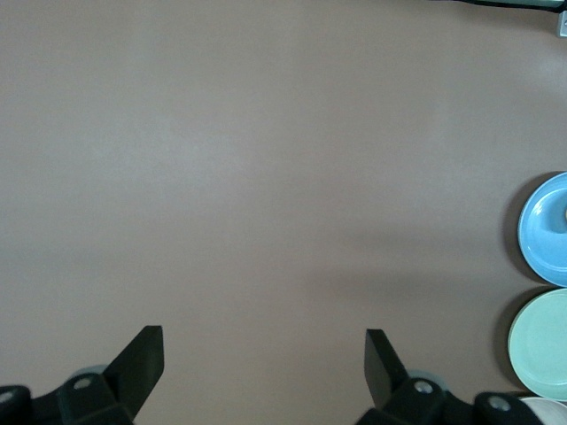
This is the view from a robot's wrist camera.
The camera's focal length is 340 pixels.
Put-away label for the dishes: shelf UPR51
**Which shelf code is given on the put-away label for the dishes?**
Shelf UPR51

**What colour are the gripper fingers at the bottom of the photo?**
The gripper fingers are black.

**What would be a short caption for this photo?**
Round dishes beside a robot gripper

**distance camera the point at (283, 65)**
57.0 centimeters

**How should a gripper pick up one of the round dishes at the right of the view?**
Grip it gently by the rim and keep it level as it is lifted.

